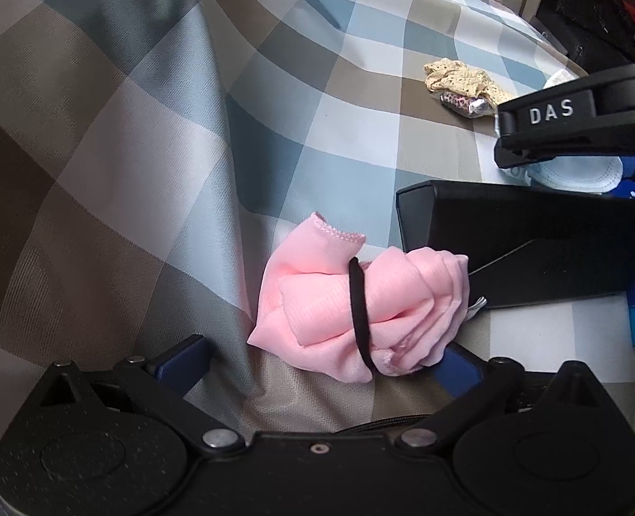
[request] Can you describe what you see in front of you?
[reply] I see a bundled pink cloth held by a dark band on a checked fabric, with a black case and a few small items nearby and my gripper at the edge.
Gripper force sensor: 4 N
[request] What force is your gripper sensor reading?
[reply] 4 N
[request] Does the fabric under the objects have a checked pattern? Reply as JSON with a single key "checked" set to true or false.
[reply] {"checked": true}
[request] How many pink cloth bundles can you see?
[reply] There is one pink cloth bundle.
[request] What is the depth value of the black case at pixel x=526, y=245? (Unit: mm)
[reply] Roughly 141 mm.
